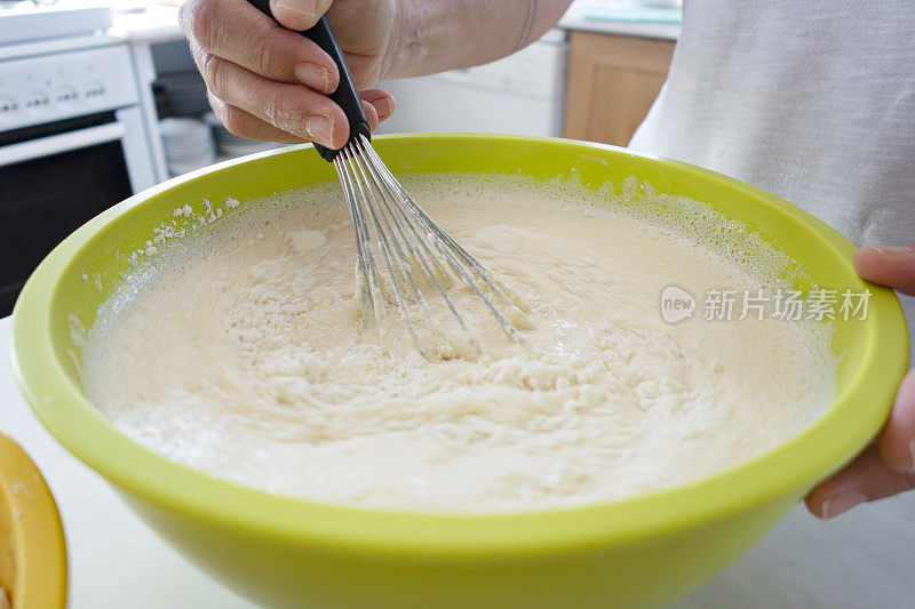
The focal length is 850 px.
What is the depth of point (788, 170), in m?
0.487
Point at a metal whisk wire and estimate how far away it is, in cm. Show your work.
Location: (413, 256)
Endpoints: (335, 158), (525, 350)
Size in pixels = sqrt((525 - 335)^2 + (350 - 158)^2) = 270 px
Actual size ≈ 12.5 cm
Distance from the camera = focal length * actual size / size in pixels = 850 * 12.5 / 270 = 39.4 cm
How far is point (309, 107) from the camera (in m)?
0.384
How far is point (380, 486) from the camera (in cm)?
28.0
